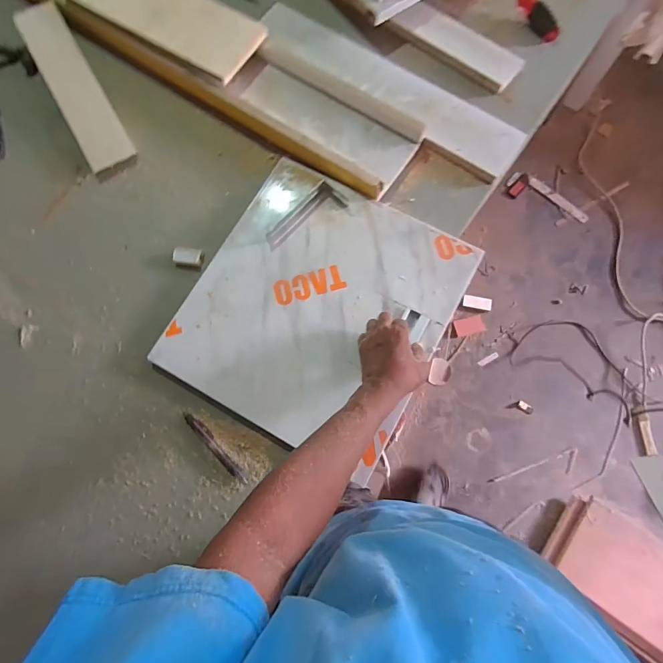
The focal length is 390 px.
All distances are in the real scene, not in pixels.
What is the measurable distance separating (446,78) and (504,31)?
0.183m

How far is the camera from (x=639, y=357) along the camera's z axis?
1408 millimetres

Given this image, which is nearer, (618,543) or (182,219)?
(182,219)

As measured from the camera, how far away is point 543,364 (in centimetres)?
138.0

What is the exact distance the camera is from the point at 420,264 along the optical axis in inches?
24.46

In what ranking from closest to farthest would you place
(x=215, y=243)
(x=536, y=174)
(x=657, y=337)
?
(x=215, y=243) → (x=657, y=337) → (x=536, y=174)

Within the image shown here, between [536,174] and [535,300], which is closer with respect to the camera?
[535,300]

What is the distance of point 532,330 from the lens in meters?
1.449

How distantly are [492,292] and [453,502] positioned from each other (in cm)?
78.7

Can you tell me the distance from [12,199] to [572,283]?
67.78 inches

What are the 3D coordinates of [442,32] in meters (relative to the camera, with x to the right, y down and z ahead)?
(0.209, -0.566, 0.731)

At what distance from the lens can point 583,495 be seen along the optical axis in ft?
4.168

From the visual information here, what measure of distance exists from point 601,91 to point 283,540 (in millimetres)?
2187

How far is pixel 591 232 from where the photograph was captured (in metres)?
1.548

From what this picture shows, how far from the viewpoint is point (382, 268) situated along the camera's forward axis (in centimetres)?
62.5

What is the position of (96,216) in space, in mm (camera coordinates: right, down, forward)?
(-424, -208, 697)

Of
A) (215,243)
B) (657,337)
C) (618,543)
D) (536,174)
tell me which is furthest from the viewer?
(536,174)

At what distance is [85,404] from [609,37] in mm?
2089

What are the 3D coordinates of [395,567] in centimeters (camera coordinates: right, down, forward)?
(4.9, 18.2, 29.7)

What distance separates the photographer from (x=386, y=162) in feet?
2.211

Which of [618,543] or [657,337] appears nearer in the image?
[618,543]

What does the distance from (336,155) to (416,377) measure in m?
0.401

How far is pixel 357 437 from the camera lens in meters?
0.422
